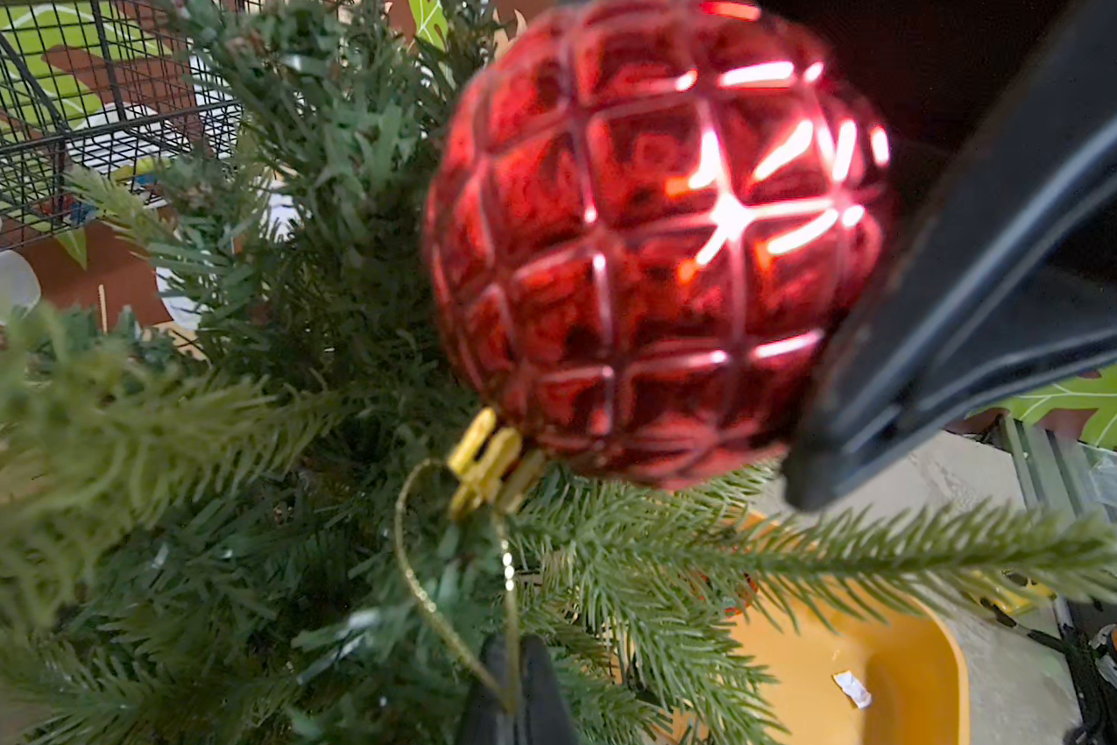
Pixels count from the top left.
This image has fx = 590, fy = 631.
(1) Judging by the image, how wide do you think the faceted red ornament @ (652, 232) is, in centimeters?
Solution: Best guess: 4.2 cm.
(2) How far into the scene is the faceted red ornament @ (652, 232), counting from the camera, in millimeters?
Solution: Looks like 50 mm.
